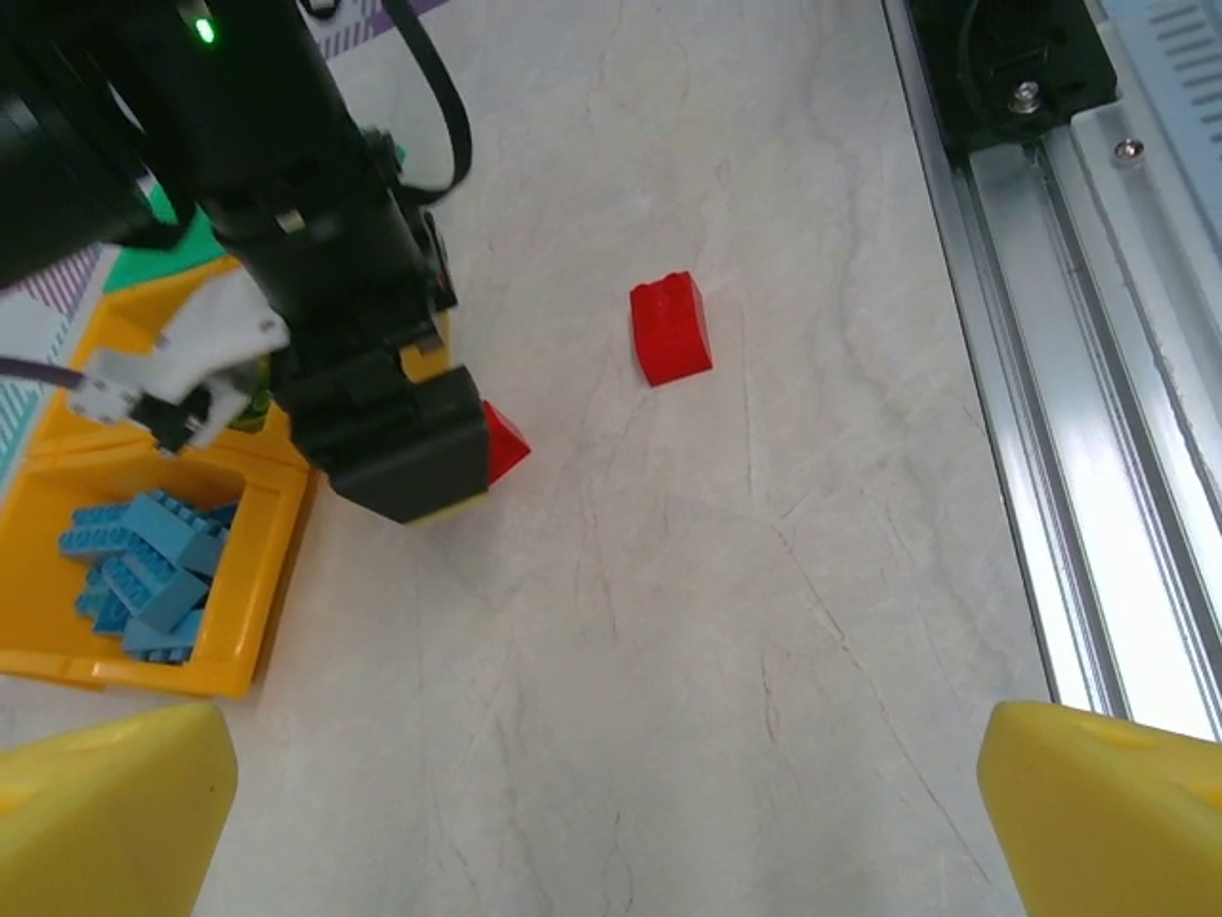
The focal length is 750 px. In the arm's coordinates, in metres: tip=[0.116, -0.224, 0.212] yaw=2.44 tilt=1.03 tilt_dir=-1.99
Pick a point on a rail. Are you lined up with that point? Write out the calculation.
Rail: at (1070, 381)
Going straight down, the gripper lands at: (856, 829)
Offset right in the image ≈ 0.106 m
Offset up in the image ≈ 0.150 m
Image right, in the arm's axes = (cos(yaw), sin(yaw)) = (cos(2.44), sin(2.44)) = (-0.764, 0.645)
Image up, in the arm's axes = (-sin(yaw), cos(yaw)) = (-0.645, -0.764)
Move = offset right * image right + offset up * image up = 0.106 * (-0.764, 0.645) + 0.150 * (-0.645, -0.764) = (-0.178, -0.046) m
New position = tip + move = (0.116, -0.224) + (-0.178, -0.046) = (-0.062, -0.270) m
Length of the move = sqrt((-0.178)^2 + (-0.046)^2) = 0.184 m
Lined up (within 0.02 m)? 0.184 >= 0.02, so no
